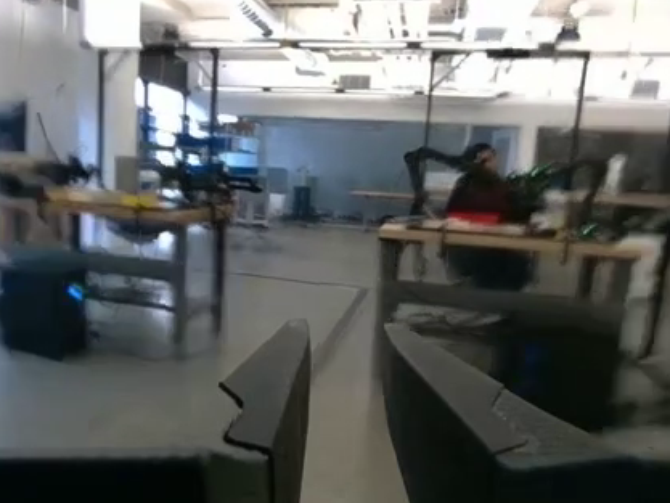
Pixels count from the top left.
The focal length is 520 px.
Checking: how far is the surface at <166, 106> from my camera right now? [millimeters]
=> Maybe 3932 mm.
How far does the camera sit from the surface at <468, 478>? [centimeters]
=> Around 6.6 cm.
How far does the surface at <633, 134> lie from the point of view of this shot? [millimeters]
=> The camera is 1170 mm from the surface at <633, 134>.
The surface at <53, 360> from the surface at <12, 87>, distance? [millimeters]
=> I get 2188 mm.
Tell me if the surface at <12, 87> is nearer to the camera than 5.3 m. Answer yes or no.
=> Yes
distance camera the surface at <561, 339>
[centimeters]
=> Around 103.4 cm.
